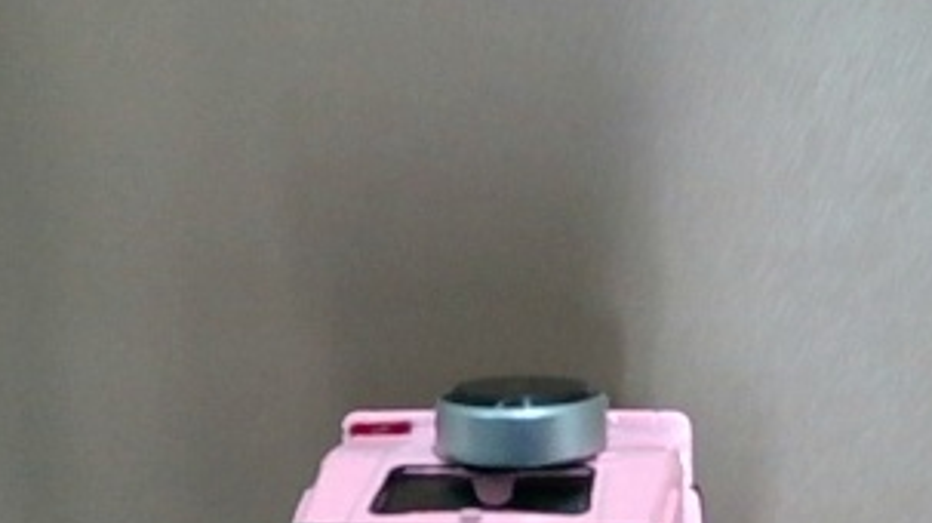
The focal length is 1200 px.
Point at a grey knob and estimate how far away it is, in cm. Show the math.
Pixel: (493, 423)
Edge pixels: (438, 423), (604, 423)
Size in pixels = 604 - 438 = 166 px
Real size ≈ 1.9 cm
Distance = focal length × real size / size in pixels = 1200 × 1.9 / 166 = 13.7 cm
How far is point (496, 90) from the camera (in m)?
0.198
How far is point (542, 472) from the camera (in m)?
0.138
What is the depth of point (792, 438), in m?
0.204
